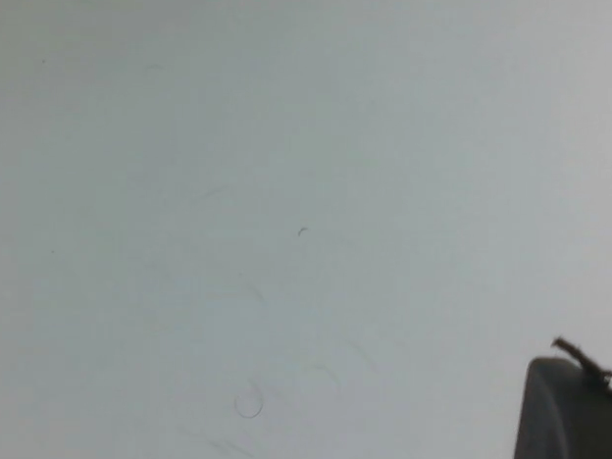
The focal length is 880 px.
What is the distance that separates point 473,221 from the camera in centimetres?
34.8

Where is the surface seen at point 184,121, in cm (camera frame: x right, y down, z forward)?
(-4.5, -4.0, 32.7)

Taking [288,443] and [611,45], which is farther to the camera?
[611,45]

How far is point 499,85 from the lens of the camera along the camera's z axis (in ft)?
1.17

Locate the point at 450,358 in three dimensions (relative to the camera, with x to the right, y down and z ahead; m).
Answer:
(0.055, 0.049, 0.341)

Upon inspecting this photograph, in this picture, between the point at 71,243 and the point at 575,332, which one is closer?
the point at 71,243

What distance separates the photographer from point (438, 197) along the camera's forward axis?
34.6 centimetres

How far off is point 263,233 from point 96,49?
0.09 metres

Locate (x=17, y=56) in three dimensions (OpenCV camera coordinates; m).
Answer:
(-0.105, -0.063, 0.316)

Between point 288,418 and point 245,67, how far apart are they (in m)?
0.13

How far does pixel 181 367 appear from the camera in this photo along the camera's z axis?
319mm

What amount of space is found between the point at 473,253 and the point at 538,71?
79 millimetres

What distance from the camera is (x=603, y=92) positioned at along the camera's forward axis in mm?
365

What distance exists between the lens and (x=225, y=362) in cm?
32.2

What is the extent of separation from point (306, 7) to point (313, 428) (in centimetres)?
15.9

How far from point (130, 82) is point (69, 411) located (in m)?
0.12

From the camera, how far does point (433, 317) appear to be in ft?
1.12

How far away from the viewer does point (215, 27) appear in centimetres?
33.3

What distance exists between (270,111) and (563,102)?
120 mm

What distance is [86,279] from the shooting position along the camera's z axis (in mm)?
314

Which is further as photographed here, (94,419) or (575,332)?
(575,332)
